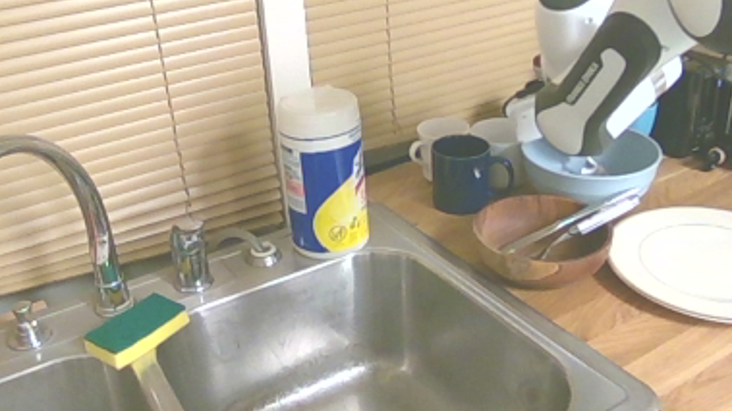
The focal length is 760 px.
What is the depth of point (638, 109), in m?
0.834
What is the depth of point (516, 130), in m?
1.036
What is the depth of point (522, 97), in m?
1.003
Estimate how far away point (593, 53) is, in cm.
72.7
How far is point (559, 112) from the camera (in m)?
0.825
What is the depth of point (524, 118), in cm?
101.8
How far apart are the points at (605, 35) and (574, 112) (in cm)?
12.4
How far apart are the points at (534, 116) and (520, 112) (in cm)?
2.1
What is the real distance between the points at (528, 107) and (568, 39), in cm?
14.8
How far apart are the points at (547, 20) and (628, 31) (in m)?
0.207
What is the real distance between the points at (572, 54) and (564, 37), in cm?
3.0
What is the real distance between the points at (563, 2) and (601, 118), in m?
0.153
